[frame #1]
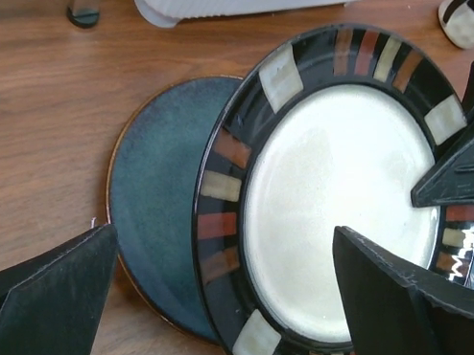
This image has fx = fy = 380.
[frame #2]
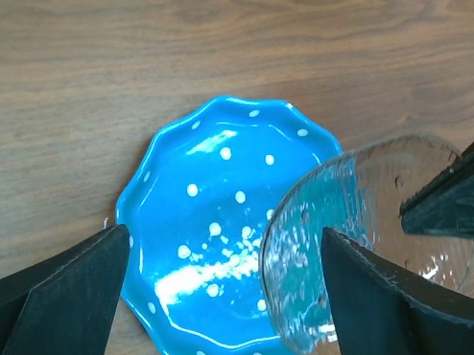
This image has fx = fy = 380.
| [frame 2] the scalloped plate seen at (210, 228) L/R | left |
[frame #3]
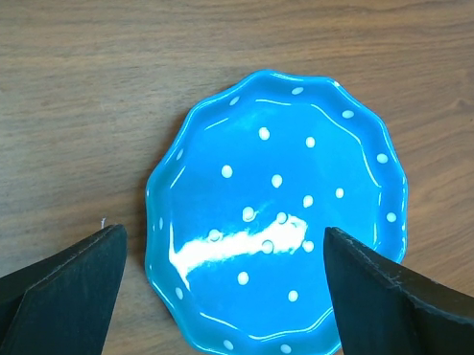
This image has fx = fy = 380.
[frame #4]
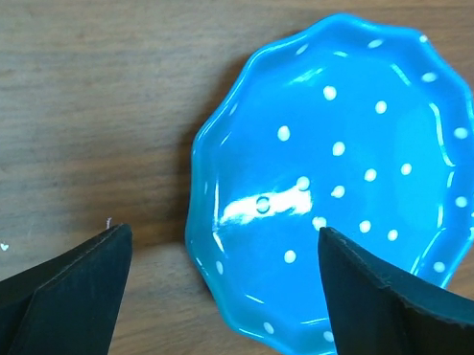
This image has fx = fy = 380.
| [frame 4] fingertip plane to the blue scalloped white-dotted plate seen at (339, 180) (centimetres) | 6 |
